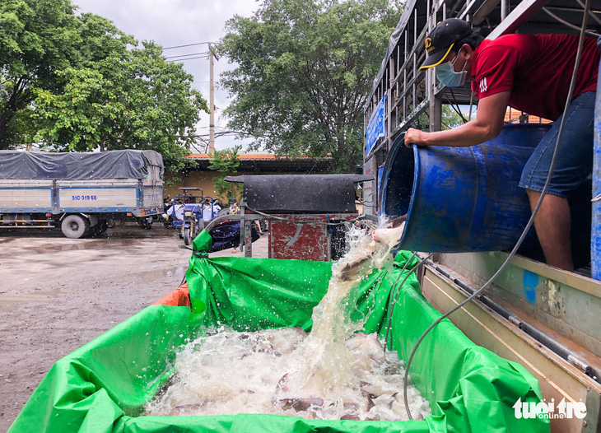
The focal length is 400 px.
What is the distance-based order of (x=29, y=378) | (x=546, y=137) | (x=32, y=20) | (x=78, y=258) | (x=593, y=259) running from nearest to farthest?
(x=593, y=259) < (x=546, y=137) < (x=29, y=378) < (x=78, y=258) < (x=32, y=20)

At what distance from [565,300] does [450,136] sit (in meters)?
0.77

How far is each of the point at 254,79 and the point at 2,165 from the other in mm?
9705

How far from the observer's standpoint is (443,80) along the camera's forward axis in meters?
2.17

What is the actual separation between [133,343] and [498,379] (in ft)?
5.89

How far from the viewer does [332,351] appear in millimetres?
2721

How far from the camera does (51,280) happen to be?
278 inches

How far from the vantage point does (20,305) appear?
5492mm

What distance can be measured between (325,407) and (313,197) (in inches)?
84.1

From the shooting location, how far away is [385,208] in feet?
7.97

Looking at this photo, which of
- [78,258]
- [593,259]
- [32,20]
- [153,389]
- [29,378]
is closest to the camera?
[593,259]

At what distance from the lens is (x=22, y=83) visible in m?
16.1

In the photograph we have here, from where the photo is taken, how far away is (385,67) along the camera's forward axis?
781 centimetres

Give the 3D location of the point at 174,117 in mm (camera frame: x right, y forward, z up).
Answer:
(-5426, 17312, 4288)

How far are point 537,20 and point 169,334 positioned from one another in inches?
147

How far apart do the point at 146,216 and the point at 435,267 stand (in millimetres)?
13177

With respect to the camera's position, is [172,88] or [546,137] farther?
[172,88]

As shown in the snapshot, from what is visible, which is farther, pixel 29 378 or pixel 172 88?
pixel 172 88

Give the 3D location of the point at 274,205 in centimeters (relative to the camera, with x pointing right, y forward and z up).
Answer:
(-26, 398, 11)

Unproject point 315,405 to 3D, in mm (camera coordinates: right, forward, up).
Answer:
(88, 2316, -1093)

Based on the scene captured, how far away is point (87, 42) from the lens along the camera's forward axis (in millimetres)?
16172

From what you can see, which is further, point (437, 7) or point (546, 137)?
point (437, 7)

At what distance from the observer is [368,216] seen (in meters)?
3.70
